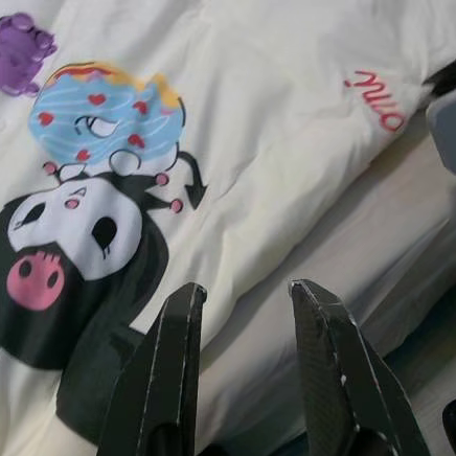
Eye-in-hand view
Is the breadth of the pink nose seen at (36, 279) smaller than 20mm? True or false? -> false
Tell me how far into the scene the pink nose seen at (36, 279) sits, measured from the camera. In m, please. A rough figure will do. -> 0.28m
